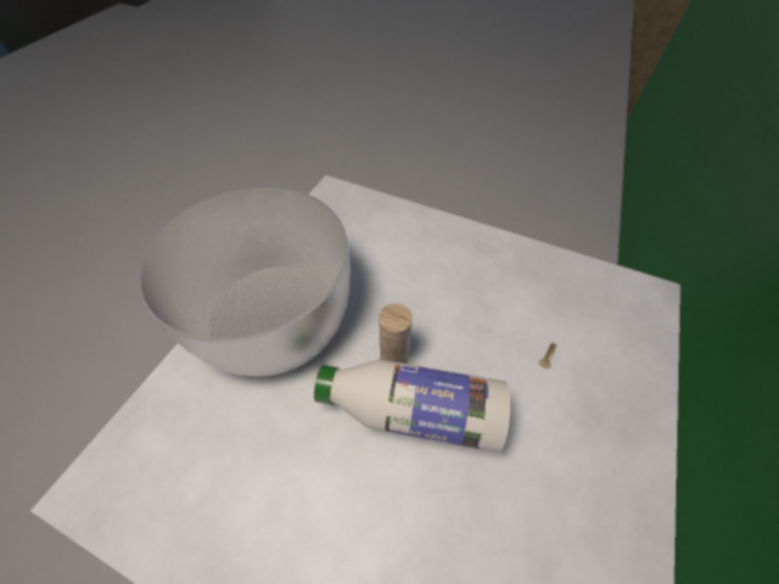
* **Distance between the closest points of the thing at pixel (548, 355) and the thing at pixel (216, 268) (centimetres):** 18 cm
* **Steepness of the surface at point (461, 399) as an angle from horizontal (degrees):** 6 degrees
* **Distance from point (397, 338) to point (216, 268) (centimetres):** 20 cm
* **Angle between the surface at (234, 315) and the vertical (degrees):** 90 degrees
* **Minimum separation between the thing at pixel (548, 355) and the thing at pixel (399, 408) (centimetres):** 5 cm
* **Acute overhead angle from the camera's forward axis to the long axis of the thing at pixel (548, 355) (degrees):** 33 degrees
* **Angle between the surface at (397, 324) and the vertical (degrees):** 89 degrees
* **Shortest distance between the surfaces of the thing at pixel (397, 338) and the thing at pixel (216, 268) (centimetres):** 3 cm
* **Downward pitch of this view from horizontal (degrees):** 54 degrees
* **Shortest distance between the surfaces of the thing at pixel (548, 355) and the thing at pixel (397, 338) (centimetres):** 12 cm
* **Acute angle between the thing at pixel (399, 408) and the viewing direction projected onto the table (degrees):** 80 degrees
